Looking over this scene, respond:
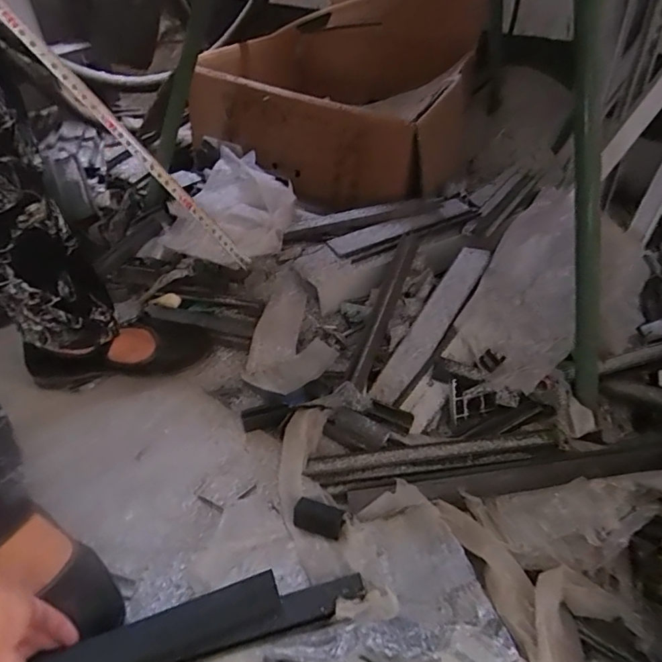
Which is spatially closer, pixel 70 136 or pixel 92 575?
pixel 92 575

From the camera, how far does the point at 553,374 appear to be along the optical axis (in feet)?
2.128

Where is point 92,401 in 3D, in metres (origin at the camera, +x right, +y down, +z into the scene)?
(-0.345, 0.102, 0.717)

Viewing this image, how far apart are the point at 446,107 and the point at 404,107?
185mm

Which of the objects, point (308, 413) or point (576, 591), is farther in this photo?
point (308, 413)

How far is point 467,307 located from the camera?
2.304 feet

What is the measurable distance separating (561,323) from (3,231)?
2.236 ft

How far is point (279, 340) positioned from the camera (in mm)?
761

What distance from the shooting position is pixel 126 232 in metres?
0.914

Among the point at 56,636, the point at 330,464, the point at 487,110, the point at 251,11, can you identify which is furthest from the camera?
the point at 487,110

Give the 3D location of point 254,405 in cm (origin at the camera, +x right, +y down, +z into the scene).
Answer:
(-11.0, 10.8, 71.1)

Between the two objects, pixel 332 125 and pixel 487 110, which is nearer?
pixel 332 125

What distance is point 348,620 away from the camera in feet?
1.519

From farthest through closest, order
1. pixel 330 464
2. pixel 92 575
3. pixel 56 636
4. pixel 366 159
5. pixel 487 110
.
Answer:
pixel 487 110, pixel 366 159, pixel 330 464, pixel 92 575, pixel 56 636

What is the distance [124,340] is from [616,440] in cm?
67.8

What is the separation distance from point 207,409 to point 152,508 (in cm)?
14.8

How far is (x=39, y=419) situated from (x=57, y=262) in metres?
0.237

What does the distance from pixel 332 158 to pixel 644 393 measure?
0.640 meters

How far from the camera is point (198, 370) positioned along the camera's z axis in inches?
29.32

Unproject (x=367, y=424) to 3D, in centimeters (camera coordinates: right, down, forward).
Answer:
(4.7, 12.1, 63.8)

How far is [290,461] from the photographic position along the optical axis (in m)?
0.607

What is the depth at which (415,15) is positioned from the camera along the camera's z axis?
1.128 meters

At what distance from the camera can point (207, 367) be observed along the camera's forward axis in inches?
29.41
